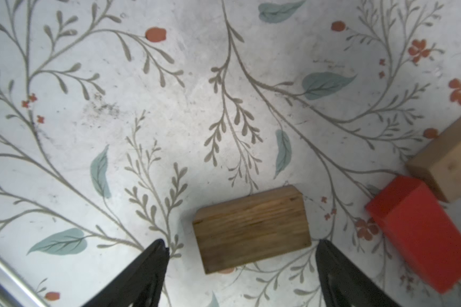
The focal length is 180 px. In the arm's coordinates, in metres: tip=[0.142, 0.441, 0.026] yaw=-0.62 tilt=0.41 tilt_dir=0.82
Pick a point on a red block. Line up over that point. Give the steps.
Red block: at (406, 211)
Spot straight below the gripper: (244, 250)
Gap right in the image ≈ 0.088 m
Gap up in the image ≈ 0.019 m
Image right, in the arm's axes = (cos(yaw), sin(yaw)) = (cos(-0.62), sin(-0.62)) = (0.814, -0.581)
Image up, in the arm's axes = (-sin(yaw), cos(yaw)) = (0.581, 0.814)
Move = gap right × image right + gap up × image up = 0.088 × (0.814, -0.581) + 0.019 × (0.581, 0.814) = (0.083, -0.036) m
Target = tip + move = (0.142, 0.441) + (0.083, -0.036) = (0.225, 0.405) m
Distance to move = √(0.083² + (-0.036)²) = 0.090 m
Lined up to begin with (within 0.02 m)? 0.090 ≥ 0.02, so no
